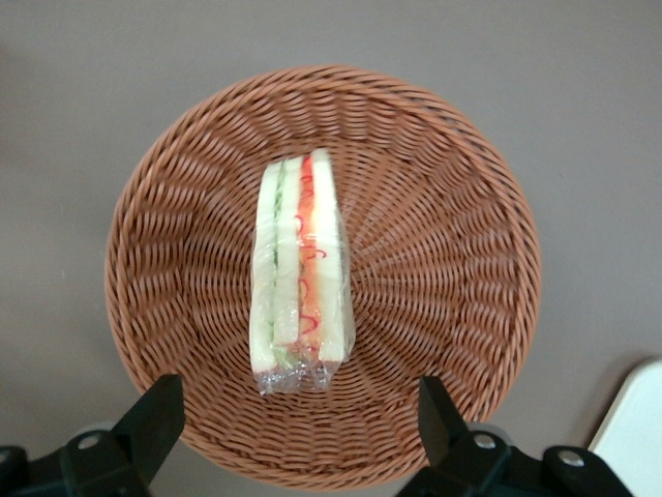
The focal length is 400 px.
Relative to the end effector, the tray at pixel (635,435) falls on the right.
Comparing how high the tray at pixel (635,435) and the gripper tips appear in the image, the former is lower.
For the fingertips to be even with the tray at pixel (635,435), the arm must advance 15.9 centimetres.
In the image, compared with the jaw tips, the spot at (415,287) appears higher.
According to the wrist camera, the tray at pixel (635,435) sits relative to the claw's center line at 13.2 centimetres down.
